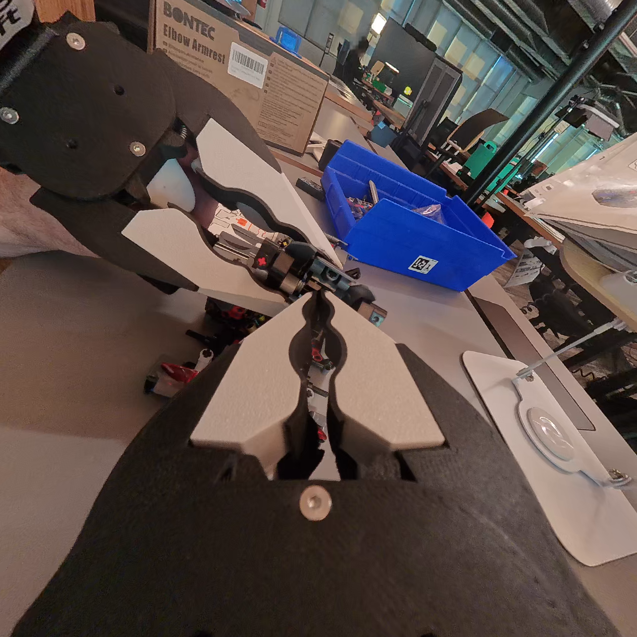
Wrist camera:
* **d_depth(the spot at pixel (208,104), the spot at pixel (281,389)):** 0.052 m.
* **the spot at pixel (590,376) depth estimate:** 2.215 m.
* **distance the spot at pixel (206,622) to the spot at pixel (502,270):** 4.390 m.
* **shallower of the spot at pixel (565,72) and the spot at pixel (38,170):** The spot at pixel (38,170).
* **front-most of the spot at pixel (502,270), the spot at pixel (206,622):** The spot at pixel (206,622).
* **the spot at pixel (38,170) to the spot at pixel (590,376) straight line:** 3.211 m.
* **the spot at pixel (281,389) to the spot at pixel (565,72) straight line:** 1.145 m.
